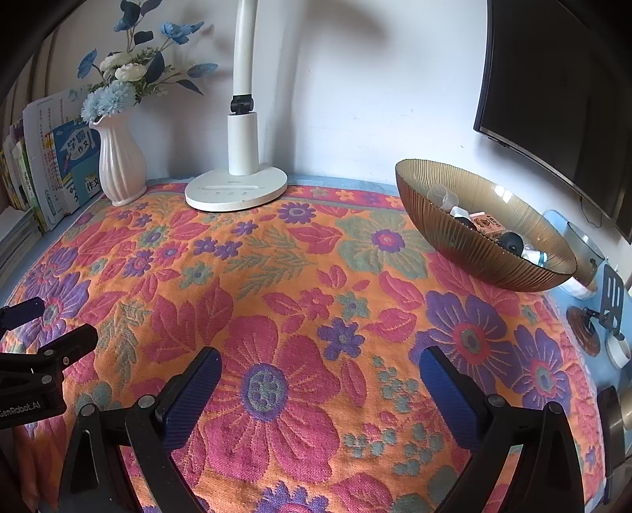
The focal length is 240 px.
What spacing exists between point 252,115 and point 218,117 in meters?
0.120

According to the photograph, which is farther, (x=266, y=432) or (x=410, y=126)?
(x=410, y=126)

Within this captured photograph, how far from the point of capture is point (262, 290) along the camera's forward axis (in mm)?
195

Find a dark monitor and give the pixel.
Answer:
[561,90]

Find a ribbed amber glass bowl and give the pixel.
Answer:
[474, 252]

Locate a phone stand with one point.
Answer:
[610, 299]

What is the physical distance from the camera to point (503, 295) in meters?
0.213

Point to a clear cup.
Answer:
(437,193)

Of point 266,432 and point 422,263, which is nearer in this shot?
point 266,432

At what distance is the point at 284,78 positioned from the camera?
306 millimetres

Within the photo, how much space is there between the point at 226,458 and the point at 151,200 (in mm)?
368

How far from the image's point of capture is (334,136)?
14.97 inches

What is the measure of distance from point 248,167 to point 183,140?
0.628ft

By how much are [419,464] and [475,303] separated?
0.529ft

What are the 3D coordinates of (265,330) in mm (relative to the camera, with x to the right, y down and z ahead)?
(-38, 36, 167)

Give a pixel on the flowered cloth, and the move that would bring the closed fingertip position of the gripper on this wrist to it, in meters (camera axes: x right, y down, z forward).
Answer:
(300, 277), offset (-0.017, -0.039, 0.081)

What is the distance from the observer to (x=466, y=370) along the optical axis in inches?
5.83

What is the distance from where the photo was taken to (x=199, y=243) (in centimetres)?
23.6

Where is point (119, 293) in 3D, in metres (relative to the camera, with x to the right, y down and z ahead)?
(-0.189, 0.012, 0.173)

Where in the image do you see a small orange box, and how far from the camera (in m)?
(489, 223), 0.292 m

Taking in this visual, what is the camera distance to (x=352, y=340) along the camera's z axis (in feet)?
0.546

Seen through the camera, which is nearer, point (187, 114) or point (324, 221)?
point (324, 221)

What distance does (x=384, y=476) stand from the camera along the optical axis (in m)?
0.097
